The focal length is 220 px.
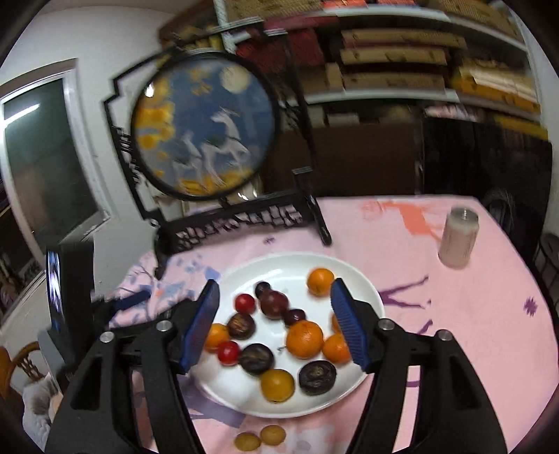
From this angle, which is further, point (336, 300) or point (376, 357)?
point (336, 300)

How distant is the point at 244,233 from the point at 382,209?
1.092 ft

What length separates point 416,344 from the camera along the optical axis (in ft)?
0.215

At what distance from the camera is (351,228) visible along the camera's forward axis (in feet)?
1.429

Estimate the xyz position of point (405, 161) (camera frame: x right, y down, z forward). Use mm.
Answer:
(629, -327, 883)

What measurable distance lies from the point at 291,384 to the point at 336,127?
3.472 feet

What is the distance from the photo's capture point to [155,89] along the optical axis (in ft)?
0.982

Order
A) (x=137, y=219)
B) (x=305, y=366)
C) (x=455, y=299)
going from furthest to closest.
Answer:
(x=137, y=219)
(x=455, y=299)
(x=305, y=366)

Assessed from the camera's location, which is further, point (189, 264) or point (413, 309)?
point (189, 264)

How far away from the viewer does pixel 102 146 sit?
87.8cm

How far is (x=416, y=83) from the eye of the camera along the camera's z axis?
67.7 centimetres

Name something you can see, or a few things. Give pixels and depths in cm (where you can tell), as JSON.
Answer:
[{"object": "pale can", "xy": [458, 240], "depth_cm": 24.5}, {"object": "white plate", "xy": [353, 275], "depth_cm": 28.8}, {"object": "black stand", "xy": [204, 129], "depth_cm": 35.8}, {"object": "chair", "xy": [21, 359]}]

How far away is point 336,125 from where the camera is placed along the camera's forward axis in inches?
37.46

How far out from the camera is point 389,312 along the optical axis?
24.6 cm

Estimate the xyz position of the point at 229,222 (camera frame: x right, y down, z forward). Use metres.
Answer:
(-0.103, -0.013, 0.463)

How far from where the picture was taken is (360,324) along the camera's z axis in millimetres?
80

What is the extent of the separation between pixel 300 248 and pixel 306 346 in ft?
0.771

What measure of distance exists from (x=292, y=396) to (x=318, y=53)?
1.113m
